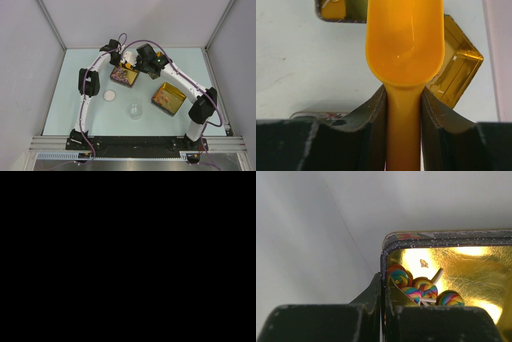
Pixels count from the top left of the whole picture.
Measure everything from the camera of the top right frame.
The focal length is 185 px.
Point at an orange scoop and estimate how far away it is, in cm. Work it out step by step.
Position in the image: (405, 22)
Endpoints: (368, 65), (442, 65)
Apparent size = 442 - 368 = 74 px
Actual size ≈ 5.1 cm
Depth = focal length * actual size / apparent size = 185 * 5.1 / 74 = 12.7 cm
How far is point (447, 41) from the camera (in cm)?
44.2
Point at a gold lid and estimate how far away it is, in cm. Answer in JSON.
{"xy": [459, 64], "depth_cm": 47.3}
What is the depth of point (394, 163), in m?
0.116
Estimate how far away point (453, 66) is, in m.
0.468
